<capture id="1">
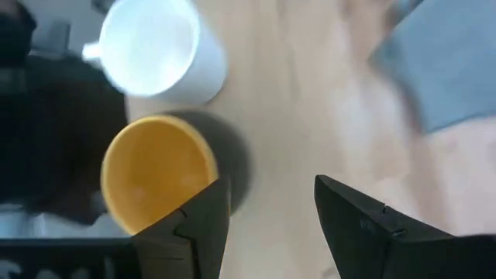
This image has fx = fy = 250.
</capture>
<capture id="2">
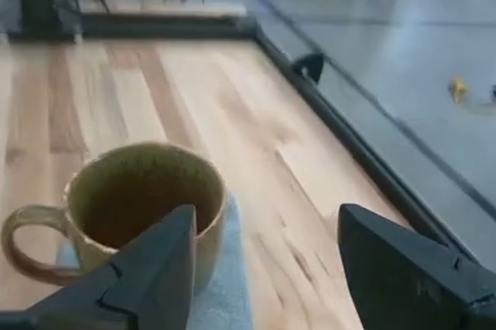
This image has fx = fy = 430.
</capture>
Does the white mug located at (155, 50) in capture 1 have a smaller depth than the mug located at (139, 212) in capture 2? yep
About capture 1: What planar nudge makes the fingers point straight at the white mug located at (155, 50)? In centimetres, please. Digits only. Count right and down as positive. (-8.5, -5.3)
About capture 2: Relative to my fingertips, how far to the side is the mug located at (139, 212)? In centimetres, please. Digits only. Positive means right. -7.8
